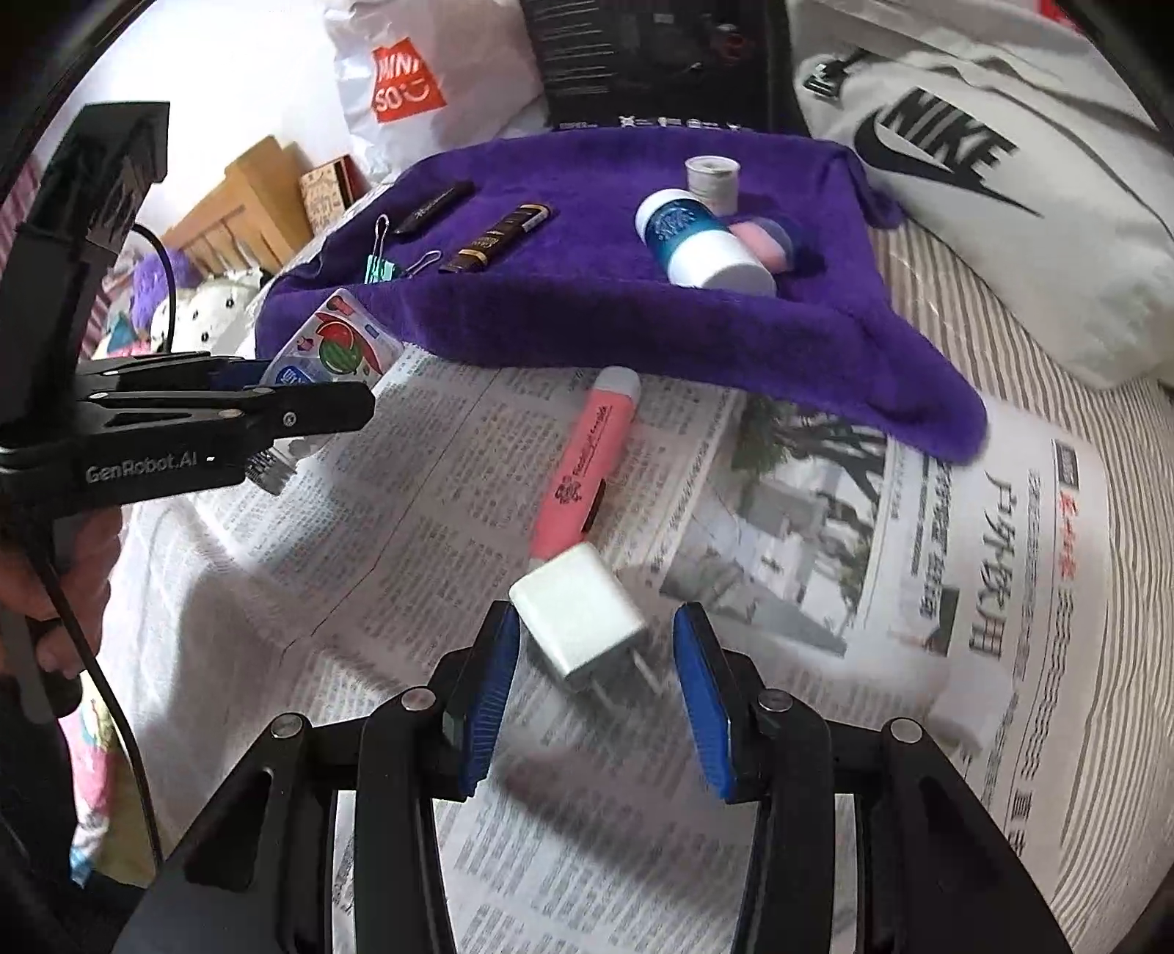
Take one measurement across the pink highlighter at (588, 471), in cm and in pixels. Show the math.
True size ≈ 1.6 cm
Edge pixels: (561, 460), (605, 479)
Apparent size = √((605 − 561)² + (479 − 460)²) = 48 px
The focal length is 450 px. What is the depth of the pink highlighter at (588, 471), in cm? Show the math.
Depth = focal length × true size / apparent size = 450 × 1.6 / 48 = 15.0 cm
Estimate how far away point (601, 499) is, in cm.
14.8
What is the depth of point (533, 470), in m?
0.16
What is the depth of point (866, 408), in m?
0.14
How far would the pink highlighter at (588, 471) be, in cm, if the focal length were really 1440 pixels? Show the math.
Depth = focal length × true size / apparent size = 1440 × 1.6 / 48 = 48.0 cm
